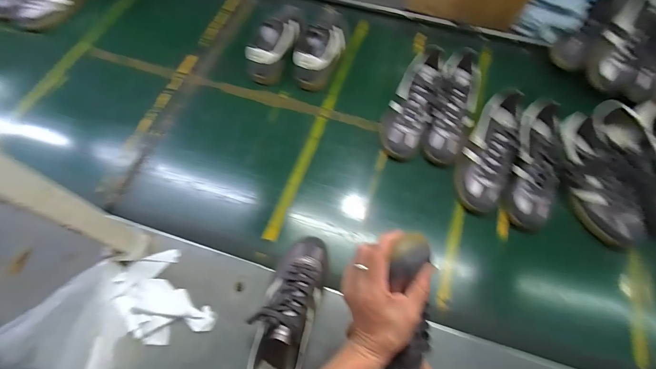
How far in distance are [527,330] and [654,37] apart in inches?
32.50

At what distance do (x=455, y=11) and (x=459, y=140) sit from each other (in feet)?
1.289

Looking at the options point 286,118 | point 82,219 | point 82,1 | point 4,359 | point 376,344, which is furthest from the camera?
point 82,1

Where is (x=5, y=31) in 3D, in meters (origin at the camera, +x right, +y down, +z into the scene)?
(-0.929, -0.443, 0.947)

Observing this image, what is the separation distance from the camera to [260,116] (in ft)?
2.656

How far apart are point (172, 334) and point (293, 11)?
81.7cm

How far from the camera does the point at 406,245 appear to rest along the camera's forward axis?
362 mm

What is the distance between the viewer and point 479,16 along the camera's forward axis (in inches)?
34.53

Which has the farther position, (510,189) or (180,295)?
(510,189)

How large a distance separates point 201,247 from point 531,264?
871 millimetres

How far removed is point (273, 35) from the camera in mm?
820

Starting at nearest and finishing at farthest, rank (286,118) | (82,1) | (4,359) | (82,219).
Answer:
(82,219) < (4,359) < (286,118) < (82,1)

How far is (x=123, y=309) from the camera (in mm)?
572

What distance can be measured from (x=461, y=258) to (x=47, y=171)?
1.341 metres

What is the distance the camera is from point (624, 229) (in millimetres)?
664

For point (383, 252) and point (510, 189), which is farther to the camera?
point (510, 189)

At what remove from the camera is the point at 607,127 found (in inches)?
28.06

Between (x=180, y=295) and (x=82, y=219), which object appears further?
(x=180, y=295)

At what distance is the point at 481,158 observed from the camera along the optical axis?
0.705m

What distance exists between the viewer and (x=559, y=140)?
715 mm

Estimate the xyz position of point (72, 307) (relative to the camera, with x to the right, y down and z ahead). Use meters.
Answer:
(-0.445, 0.215, 0.571)

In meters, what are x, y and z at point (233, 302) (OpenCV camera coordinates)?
(-0.168, 0.211, 0.587)

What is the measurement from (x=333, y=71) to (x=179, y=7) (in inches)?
29.02
